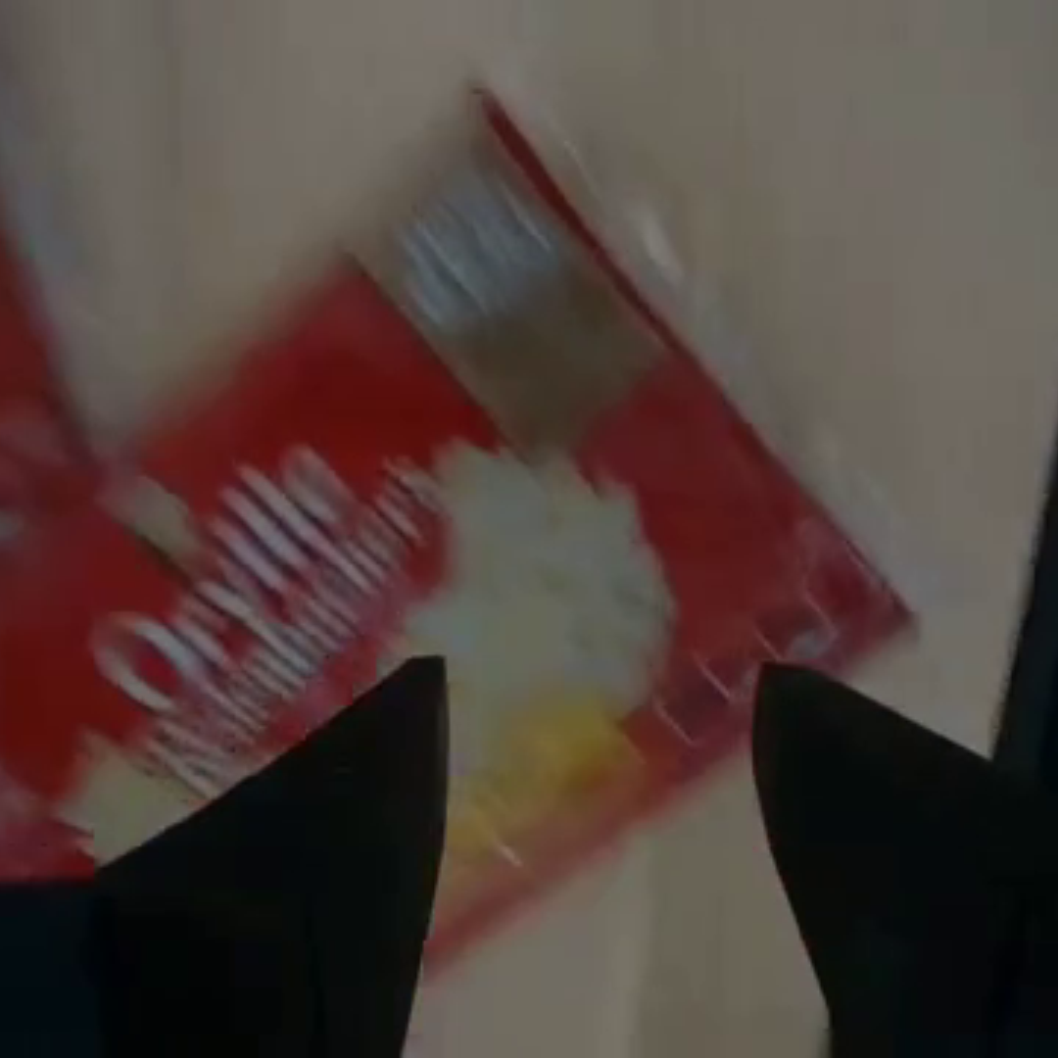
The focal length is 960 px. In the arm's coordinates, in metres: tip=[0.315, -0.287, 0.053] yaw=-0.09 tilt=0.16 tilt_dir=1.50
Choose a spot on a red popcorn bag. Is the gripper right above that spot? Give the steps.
Red popcorn bag: pixel (468, 483)
Going straight down, the gripper lands at: (589, 605)
Offset right in the image ≈ -0.018 m
Offset up in the image ≈ 0.020 m
Image right, in the arm's axes = (cos(yaw), sin(yaw)) = (cos(-0.09), sin(-0.09)) = (0.996, -0.090)
Image up, in the arm's axes = (-sin(yaw), cos(yaw)) = (0.090, 0.996)
Move = offset right × image right + offset up × image up = -0.018 × (0.996, -0.090) + 0.020 × (0.090, 0.996) = (-0.016, 0.022) m
Goal = tip + move = (0.315, -0.287) + (-0.016, 0.022) = (0.299, -0.265) m
Length of the move = √((-0.016)² + 0.022²) = 0.027 m
Lined up (within 0.02 m)? 0.027 ≥ 0.02, so no
